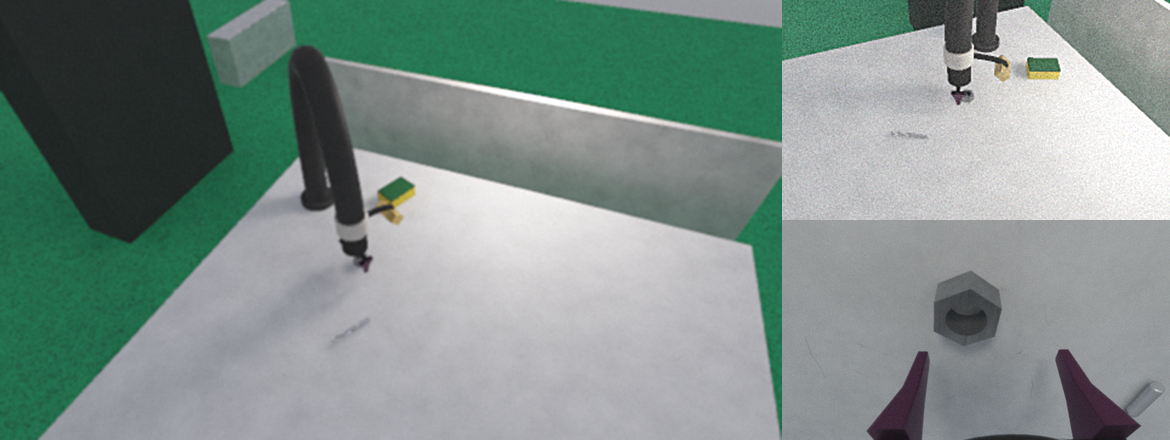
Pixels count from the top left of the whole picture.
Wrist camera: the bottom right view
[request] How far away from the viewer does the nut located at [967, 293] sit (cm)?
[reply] approx. 10.2 cm
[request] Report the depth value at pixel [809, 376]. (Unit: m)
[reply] approx. 0.171 m
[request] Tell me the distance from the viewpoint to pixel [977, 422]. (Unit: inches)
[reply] approx. 8.8 in
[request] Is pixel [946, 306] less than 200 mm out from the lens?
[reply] yes
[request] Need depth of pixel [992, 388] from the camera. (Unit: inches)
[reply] approx. 7.2 in
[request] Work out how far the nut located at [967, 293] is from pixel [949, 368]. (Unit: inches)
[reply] approx. 3.1 in
